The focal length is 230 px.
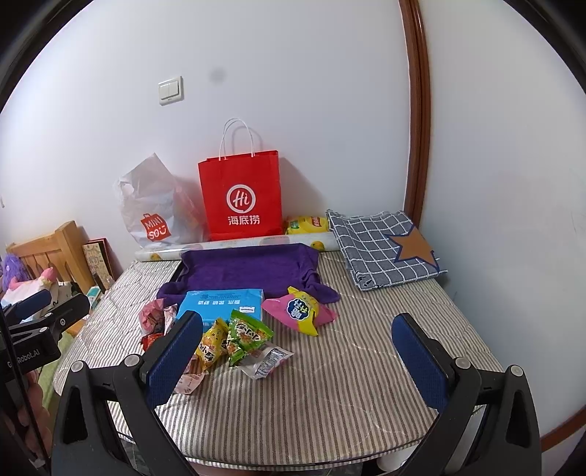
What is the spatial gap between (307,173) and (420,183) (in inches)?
15.36

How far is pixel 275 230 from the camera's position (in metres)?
0.660

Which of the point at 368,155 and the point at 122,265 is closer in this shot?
the point at 368,155

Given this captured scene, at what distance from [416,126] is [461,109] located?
19.8 cm

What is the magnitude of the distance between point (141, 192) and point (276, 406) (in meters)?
0.603

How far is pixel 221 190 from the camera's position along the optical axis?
59.7cm

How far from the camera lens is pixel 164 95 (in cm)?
50.4

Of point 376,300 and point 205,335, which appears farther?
point 376,300

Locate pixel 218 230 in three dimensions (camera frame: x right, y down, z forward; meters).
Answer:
(-0.239, -0.058, 0.658)

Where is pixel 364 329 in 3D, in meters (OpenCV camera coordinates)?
(0.125, 0.149, 0.387)

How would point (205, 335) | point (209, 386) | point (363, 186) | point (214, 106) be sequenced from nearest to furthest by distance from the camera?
1. point (209, 386)
2. point (205, 335)
3. point (214, 106)
4. point (363, 186)

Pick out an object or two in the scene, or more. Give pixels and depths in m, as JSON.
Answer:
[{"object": "striped mattress", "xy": [366, 366], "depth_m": 0.313}]

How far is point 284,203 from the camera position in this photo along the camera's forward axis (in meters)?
0.741

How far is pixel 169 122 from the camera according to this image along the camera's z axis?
558mm

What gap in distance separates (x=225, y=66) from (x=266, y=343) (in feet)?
2.427

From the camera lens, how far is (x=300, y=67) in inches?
20.20

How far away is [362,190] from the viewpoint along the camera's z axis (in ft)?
2.409

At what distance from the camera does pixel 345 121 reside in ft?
2.011
